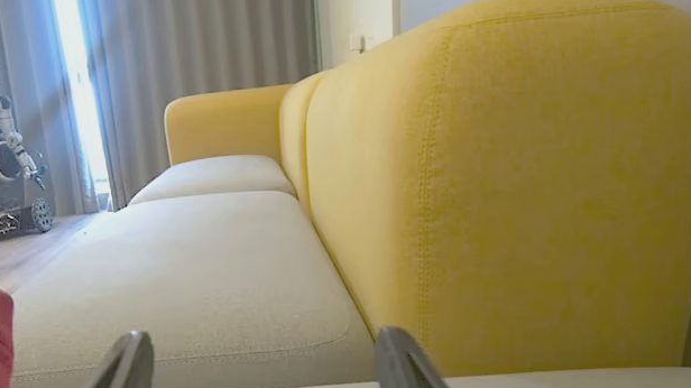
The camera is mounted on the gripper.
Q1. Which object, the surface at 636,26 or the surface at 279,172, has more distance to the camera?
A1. The surface at 279,172 sits farther back.

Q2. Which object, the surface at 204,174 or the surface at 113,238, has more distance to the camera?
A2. The surface at 204,174 sits farther back.

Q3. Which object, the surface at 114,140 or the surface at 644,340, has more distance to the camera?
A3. The surface at 114,140 sits farther back.

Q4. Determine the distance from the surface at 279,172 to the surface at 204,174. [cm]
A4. I'd say 29.7 cm.

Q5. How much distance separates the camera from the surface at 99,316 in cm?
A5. 65.1 cm.

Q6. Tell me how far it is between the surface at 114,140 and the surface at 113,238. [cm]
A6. ~282.0 cm

